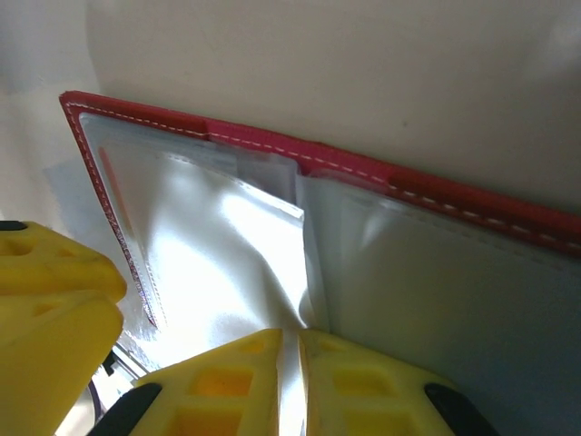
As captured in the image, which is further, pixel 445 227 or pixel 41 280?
pixel 41 280

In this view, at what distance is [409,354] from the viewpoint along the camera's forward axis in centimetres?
7.2

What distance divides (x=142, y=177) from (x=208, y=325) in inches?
2.12

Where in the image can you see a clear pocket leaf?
(236,245)

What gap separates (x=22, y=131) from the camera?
163mm

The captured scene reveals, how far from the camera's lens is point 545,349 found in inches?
2.11

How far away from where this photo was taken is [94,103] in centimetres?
10.0

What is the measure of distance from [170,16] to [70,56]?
0.052 metres

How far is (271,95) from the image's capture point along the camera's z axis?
0.065 meters

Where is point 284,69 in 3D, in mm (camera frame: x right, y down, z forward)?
(-1, -25, 60)

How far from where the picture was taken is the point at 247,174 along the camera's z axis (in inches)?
2.80

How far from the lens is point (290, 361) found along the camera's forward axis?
0.304ft

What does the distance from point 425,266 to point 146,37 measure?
0.247 ft

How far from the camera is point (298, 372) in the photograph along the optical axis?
0.093 metres

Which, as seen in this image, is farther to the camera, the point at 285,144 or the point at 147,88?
the point at 147,88

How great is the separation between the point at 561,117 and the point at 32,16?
13.5 centimetres

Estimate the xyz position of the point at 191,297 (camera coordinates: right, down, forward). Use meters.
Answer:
(-0.032, 0.026, 0.116)

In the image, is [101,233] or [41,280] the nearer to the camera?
[41,280]
